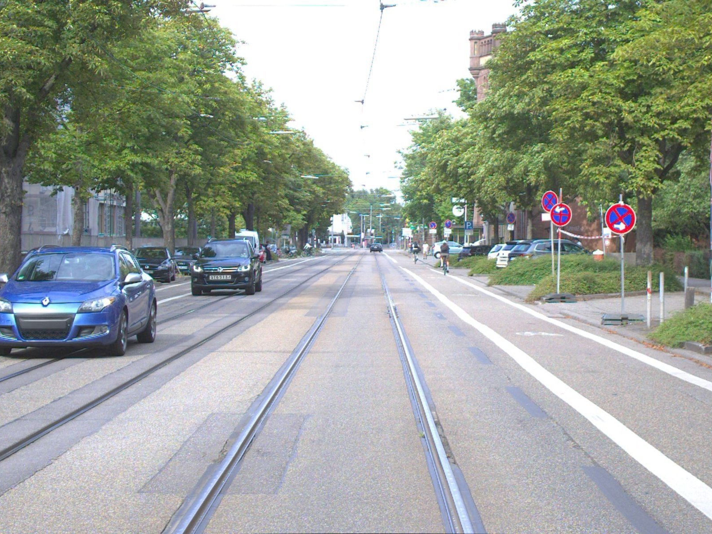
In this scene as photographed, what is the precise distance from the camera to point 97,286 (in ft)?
67.3

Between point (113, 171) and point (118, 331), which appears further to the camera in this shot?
point (113, 171)

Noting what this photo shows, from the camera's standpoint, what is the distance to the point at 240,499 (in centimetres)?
907

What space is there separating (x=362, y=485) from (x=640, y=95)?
34.4 m

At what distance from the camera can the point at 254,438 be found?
11.7 m

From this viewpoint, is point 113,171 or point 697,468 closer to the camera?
point 697,468

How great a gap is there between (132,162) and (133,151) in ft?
3.83

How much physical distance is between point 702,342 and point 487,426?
1032cm

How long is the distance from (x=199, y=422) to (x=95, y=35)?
23482 millimetres

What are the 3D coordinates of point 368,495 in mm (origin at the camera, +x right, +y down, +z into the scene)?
(76, 1370, 9191)

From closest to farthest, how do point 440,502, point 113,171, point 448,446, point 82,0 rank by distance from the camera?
point 440,502 → point 448,446 → point 82,0 → point 113,171

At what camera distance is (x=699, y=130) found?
4378cm

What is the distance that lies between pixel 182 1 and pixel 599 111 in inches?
501

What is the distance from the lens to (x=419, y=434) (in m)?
12.1

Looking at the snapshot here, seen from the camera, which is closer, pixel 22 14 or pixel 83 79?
pixel 22 14

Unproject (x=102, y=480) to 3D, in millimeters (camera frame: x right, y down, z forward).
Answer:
(-1603, 1343, 9650)

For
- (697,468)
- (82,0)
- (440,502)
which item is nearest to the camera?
(440,502)

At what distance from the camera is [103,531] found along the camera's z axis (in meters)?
8.05

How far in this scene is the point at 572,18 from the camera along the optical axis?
4322 cm

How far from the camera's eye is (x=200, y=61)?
2231 inches

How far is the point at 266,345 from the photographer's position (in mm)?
22360

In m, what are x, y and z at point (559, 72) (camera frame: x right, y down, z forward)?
(5.76, -5.47, 43.19)

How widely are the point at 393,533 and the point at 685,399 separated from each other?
317 inches
